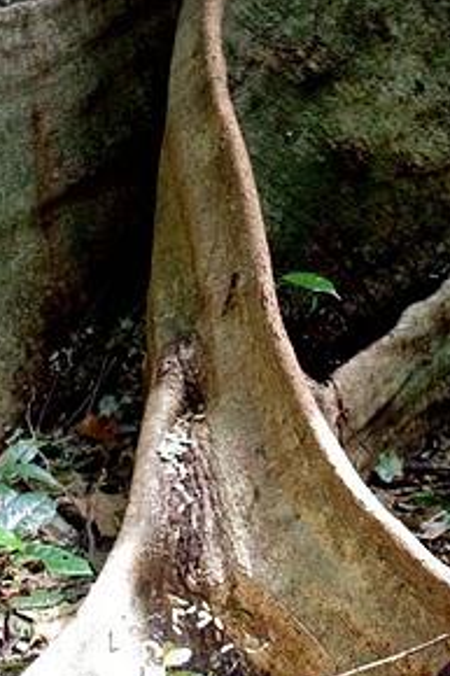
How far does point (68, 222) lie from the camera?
12.7ft

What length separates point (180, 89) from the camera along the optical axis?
11.3ft

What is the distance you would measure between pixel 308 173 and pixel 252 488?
1156 mm

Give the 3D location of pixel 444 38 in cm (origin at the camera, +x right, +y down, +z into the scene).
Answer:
(60, -82, 371)

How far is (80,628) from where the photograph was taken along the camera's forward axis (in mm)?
2766

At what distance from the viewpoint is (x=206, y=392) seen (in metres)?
3.08

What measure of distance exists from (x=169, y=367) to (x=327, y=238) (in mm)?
794

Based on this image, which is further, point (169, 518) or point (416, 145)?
point (416, 145)

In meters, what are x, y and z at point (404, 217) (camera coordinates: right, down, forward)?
(0.50, -0.33, 3.75)

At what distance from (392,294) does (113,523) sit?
1.02 metres

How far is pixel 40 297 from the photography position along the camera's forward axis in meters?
3.80

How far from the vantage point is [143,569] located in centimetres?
288

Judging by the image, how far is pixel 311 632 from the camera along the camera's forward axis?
2726 millimetres

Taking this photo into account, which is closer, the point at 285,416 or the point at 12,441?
the point at 285,416

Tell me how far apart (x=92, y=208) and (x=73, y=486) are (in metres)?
0.85

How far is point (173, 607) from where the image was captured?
2880mm

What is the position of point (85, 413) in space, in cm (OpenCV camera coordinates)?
(-39, 21, 380)

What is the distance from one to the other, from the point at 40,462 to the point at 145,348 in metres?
0.43

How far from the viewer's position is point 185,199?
3315 millimetres

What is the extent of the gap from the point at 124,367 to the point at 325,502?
129cm

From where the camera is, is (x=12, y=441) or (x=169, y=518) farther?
(x=12, y=441)
